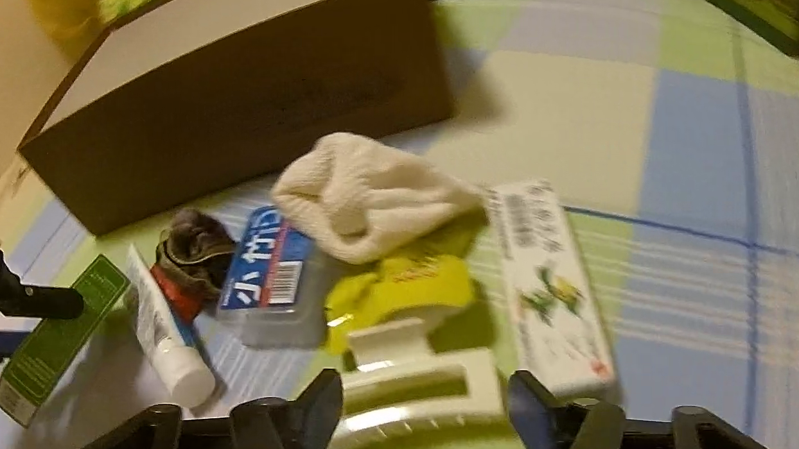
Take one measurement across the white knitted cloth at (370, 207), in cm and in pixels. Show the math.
True span ≈ 6.5 cm
Edge pixels: (340, 259), (403, 151)
Apparent span = √((403 - 340)² + (259 - 151)²) = 125 px
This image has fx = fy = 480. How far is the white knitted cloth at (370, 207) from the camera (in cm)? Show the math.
Distance = focal length · true span / apparent span = 480 · 6.5 / 125 = 25.0 cm
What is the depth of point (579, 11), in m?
0.416
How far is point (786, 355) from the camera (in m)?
0.190
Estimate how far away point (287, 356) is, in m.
0.254
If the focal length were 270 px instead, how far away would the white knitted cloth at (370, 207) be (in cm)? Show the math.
Distance = focal length · true span / apparent span = 270 · 6.5 / 125 = 14.0 cm
